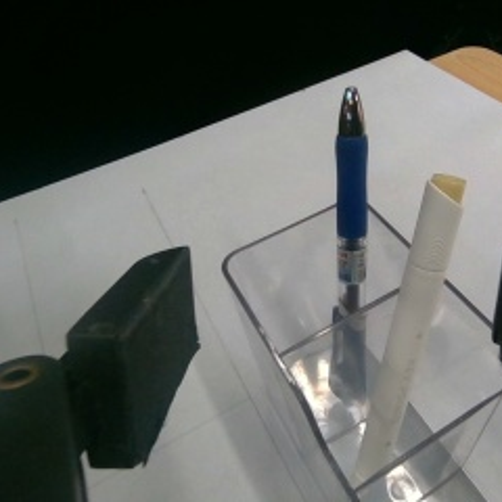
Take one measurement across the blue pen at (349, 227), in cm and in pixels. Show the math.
Physical span ~ 11.0 cm
Edge pixels: (347, 400), (352, 86)
Apparent span = sqrt((352 - 347)**2 + (400 - 86)**2) = 314 px
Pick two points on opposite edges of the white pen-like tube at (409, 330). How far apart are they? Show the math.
Physical span ~ 1.1 cm
Edge pixels: (393, 326), (425, 334)
Apparent span = sqrt((425 - 393)**2 + (334 - 326)**2) = 33 px
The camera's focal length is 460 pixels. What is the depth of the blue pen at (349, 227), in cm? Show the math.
Distance from the camera = focal length * physical span / apparent span = 460 * 11.0 / 314 = 16.1 cm
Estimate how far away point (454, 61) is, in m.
0.482
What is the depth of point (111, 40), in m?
0.675
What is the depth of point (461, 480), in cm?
19.9
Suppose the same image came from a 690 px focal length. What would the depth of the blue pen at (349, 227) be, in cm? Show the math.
Distance from the camera = focal length * physical span / apparent span = 690 * 11.0 / 314 = 24.2 cm
